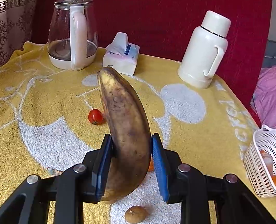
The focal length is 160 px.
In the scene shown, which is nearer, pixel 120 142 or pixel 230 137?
pixel 120 142

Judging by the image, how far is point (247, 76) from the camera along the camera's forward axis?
104.6 centimetres

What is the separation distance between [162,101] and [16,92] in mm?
352

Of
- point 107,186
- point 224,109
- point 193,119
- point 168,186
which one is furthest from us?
point 224,109

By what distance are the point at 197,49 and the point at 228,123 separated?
9.31 inches

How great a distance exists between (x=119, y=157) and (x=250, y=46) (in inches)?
52.15

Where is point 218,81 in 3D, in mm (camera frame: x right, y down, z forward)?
(316, -113, 560)

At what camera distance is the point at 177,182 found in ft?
0.255

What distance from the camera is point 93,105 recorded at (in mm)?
326

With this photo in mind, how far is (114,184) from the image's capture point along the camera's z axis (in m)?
0.119

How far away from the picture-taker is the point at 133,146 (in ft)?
0.376

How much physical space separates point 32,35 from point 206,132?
3.758ft

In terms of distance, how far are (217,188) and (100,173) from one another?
0.064 m

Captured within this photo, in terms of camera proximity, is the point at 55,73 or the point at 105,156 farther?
the point at 55,73

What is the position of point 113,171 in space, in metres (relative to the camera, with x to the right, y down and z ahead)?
(-0.018, 0.047, 0.118)

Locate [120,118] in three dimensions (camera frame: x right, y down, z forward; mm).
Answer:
(-12, 5, 115)

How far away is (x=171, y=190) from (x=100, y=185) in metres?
0.036

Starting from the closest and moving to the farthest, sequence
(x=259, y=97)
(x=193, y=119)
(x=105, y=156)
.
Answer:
(x=105, y=156) < (x=193, y=119) < (x=259, y=97)

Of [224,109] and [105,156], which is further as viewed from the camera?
[224,109]

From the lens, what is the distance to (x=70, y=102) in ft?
1.017

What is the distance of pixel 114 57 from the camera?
412 millimetres

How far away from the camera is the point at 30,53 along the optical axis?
0.369m

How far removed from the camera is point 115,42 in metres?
0.463
